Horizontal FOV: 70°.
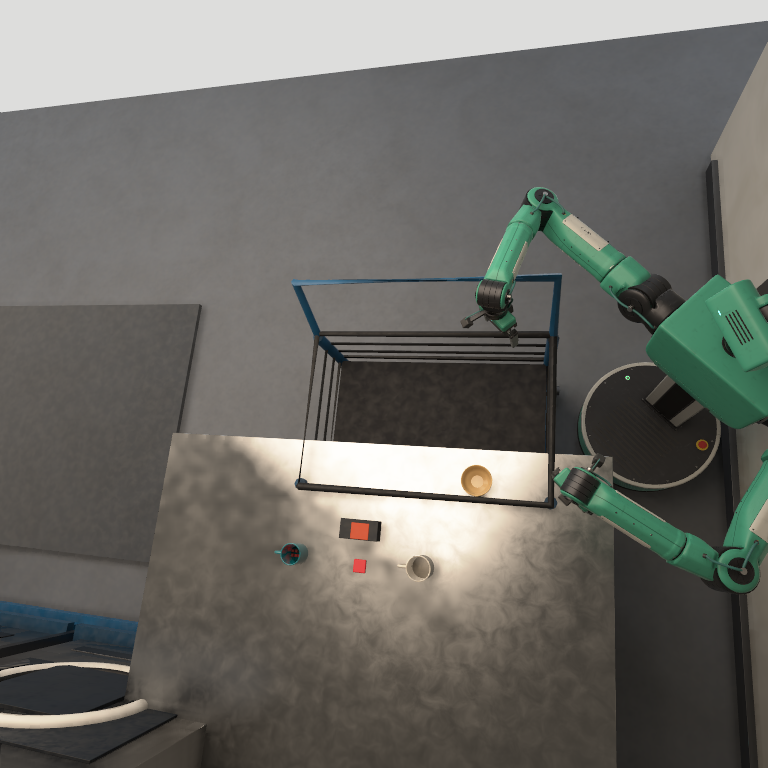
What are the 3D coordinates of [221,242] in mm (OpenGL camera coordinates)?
(-1065, 927, -3619)

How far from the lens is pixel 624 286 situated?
1490 mm

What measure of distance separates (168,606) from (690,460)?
2.226 metres

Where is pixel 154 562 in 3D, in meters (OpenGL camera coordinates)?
(-0.895, -0.696, -2.154)

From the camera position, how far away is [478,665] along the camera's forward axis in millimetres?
1796

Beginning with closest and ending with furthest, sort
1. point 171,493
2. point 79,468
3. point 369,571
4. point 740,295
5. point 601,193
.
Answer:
point 740,295, point 369,571, point 171,493, point 601,193, point 79,468

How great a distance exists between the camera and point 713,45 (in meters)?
3.162

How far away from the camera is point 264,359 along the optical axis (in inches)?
130.74

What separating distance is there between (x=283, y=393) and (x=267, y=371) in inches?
7.06

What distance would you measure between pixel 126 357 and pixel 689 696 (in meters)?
3.521

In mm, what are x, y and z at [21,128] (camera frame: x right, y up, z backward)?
(-2863, 2018, -4362)

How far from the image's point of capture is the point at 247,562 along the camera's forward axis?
2067 millimetres

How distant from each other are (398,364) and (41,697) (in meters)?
1.813

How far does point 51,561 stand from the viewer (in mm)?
3307

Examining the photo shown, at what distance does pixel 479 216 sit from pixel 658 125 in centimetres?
110.5

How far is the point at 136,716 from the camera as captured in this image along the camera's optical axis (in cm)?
193.0

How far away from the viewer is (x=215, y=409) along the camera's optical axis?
10.864ft

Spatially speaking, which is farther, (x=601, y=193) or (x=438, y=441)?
(x=601, y=193)

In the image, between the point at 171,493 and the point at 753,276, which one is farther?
the point at 753,276

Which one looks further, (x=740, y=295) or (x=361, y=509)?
(x=361, y=509)

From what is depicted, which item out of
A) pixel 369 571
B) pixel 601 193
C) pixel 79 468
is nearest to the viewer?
pixel 369 571

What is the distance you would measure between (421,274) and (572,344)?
0.939 metres

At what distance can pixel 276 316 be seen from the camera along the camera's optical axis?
11.082ft
